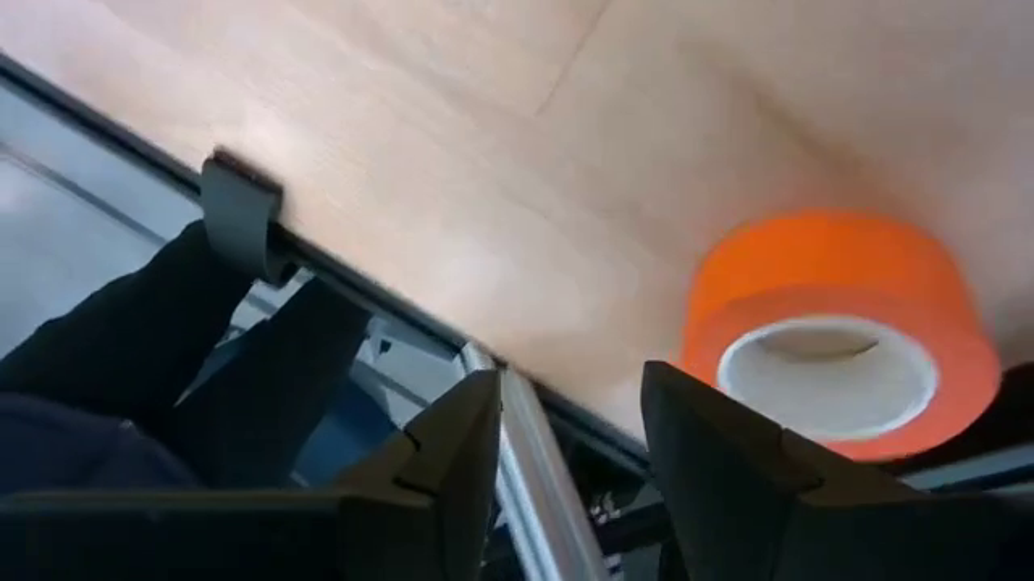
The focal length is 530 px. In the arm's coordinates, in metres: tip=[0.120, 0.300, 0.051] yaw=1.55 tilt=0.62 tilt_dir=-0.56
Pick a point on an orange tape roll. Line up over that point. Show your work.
Orange tape roll: at (852, 280)
Going straight down, the gripper lands at: (628, 212)
Error right in the image ≈ 0.049 m
Error up in the image ≈ 0.017 m, ignoring height (the point only appears below the landing spot because of the viewpoint)
Image right, in the arm's axes = (cos(yaw), sin(yaw)) = (cos(1.55), sin(1.55)) = (0.021, 1.000)
Image up, in the arm's axes = (-sin(yaw), cos(yaw)) = (-1.000, 0.021)
Move = error right × image right + error up × image up = 0.049 × (0.021, 1.000) + 0.017 × (-1.000, 0.021) = (-0.016, 0.049) m
Goal = tip + move = (0.120, 0.300) + (-0.016, 0.049) = (0.104, 0.349) m
Distance to move = √((-0.016)² + 0.049²) = 0.052 m
Lined up to begin with (within 0.02 m)? 0.052 ≥ 0.02, so no
